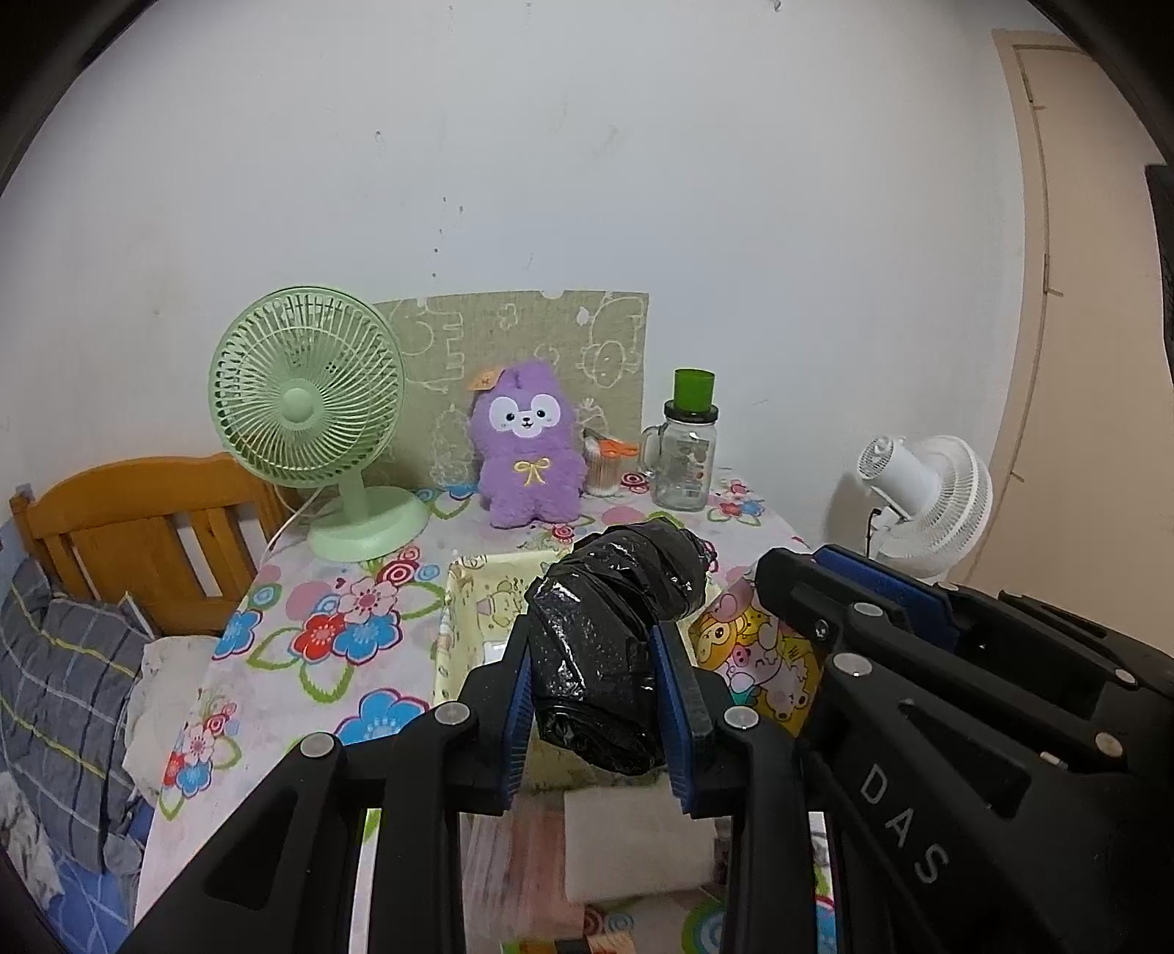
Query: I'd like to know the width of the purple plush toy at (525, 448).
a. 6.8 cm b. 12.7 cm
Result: b.
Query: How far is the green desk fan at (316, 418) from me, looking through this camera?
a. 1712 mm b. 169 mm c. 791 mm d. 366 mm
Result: d.
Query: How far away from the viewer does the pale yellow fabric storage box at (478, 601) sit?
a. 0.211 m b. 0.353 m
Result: b.
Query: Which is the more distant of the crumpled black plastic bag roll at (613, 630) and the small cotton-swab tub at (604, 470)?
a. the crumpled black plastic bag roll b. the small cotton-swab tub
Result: b.
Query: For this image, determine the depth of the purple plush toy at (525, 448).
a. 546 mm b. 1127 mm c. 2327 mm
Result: a.
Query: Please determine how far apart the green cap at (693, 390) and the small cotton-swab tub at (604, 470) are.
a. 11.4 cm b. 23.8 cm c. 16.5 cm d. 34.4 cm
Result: c.
